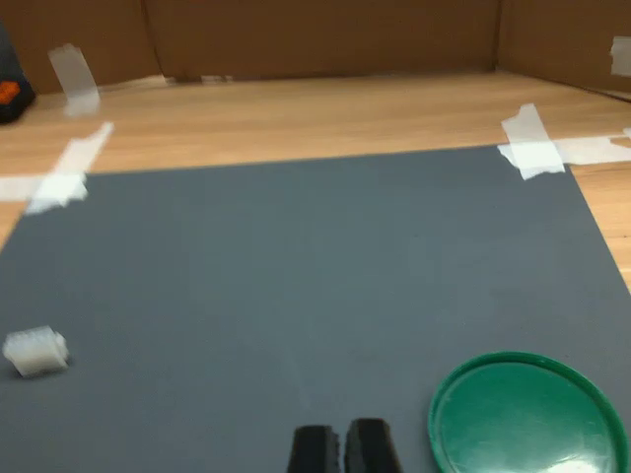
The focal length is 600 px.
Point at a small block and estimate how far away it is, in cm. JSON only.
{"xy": [36, 351], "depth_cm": 33.2}
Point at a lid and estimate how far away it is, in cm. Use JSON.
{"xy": [523, 414], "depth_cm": 29.3}
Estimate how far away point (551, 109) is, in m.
0.492
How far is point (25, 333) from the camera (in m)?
0.334
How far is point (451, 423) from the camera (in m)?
0.293
